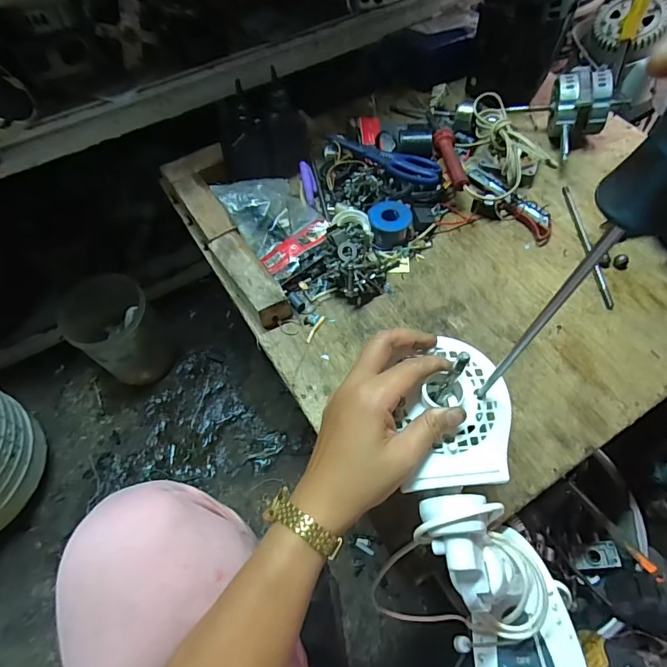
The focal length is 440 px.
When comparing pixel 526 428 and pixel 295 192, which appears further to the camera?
pixel 295 192

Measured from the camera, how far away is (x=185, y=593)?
29.9 cm

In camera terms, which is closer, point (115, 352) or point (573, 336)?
point (573, 336)

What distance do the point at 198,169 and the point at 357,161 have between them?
0.708 ft

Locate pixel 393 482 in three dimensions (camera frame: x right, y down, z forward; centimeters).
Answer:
(4.0, 9.8, 29.1)

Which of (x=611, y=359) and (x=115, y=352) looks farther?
(x=115, y=352)

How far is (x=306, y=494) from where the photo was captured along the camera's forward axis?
0.29 m

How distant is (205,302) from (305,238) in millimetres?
453

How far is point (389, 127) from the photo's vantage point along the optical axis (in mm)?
676

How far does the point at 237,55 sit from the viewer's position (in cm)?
61.9

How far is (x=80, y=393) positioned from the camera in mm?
831

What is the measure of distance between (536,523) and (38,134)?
0.81m

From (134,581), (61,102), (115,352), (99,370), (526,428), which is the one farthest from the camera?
(99,370)

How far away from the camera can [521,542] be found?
1.317 ft

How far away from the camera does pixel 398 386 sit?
305 millimetres

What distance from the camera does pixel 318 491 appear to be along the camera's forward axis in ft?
0.96

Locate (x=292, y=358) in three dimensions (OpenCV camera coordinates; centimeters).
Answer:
(-4.6, 2.8, 49.3)

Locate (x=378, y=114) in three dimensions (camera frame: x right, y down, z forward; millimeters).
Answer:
(71, -341, 690)

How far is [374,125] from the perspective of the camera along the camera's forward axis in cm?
66.8

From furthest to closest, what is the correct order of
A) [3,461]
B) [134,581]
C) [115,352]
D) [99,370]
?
[99,370] > [115,352] > [3,461] > [134,581]

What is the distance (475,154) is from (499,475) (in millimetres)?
492

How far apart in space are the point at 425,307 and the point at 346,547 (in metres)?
0.41

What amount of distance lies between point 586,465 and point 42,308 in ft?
3.18
